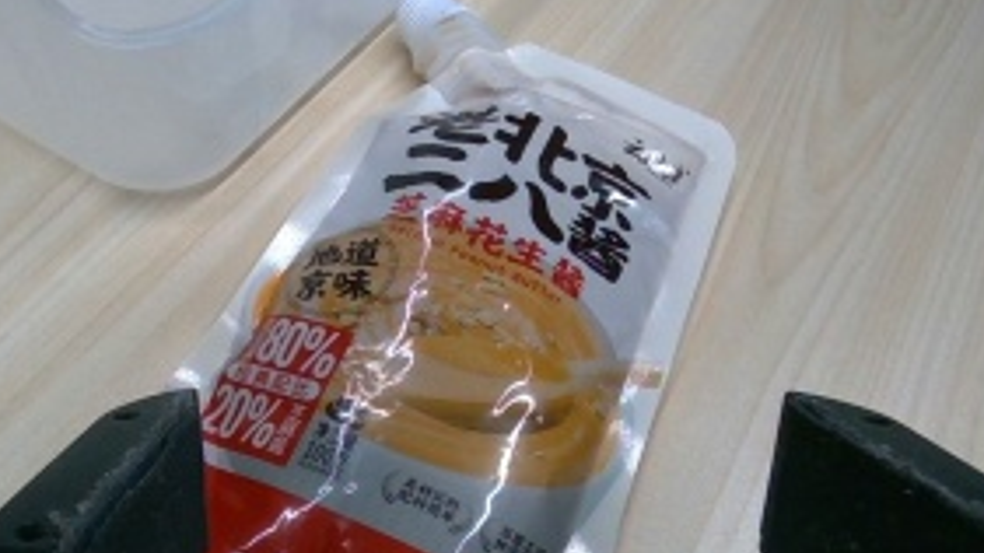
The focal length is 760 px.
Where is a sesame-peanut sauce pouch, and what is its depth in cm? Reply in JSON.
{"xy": [428, 365], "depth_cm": 14.5}
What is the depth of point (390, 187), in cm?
17.0
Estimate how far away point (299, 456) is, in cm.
13.7
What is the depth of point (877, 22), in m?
0.247
